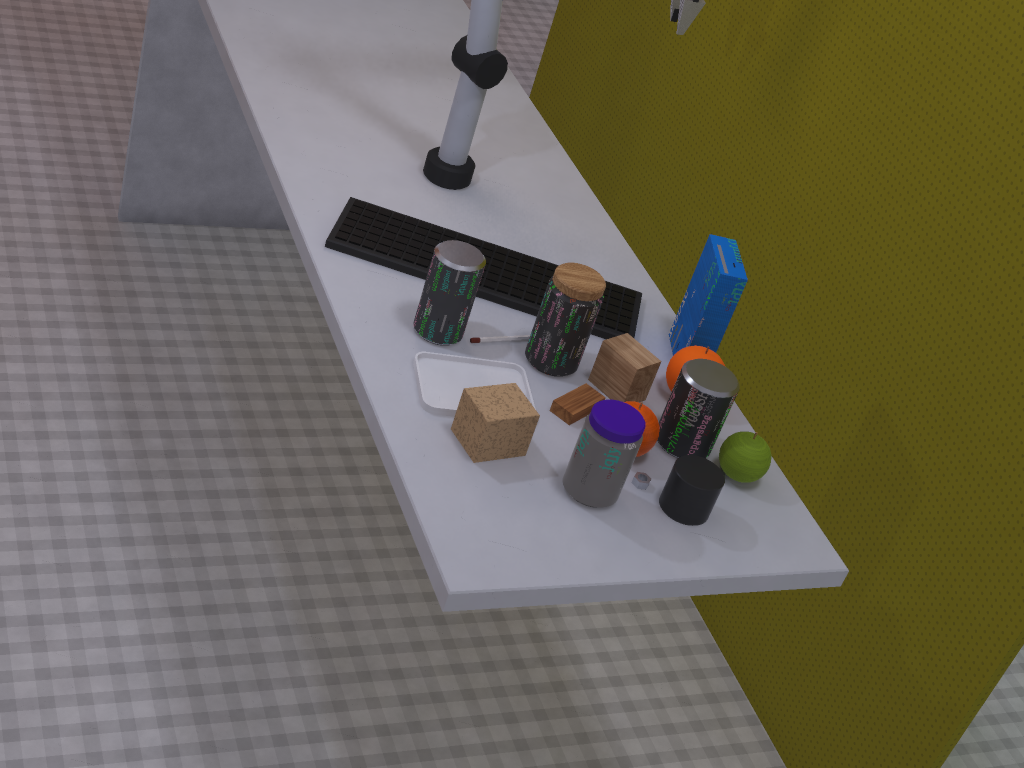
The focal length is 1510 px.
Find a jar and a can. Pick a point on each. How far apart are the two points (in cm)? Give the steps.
Jar: at (565, 319), depth: about 188.0 cm
Can: at (449, 292), depth: about 187.2 cm
Gap across the image: about 14.7 cm
Depth gap = 188.0 - 187.2 = 0.8 cm
Straight-line distance = sqrt(gap across the image^2 + depth gap^2) = sqrt(14.7^2 + 0.8^2) = 14.7 cm
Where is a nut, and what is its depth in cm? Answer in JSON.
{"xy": [641, 480], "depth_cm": 179.6}
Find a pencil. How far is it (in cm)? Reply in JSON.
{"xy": [499, 339], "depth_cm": 196.2}
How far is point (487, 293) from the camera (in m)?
2.030
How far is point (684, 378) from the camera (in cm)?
182.1
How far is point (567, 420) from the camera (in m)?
1.861
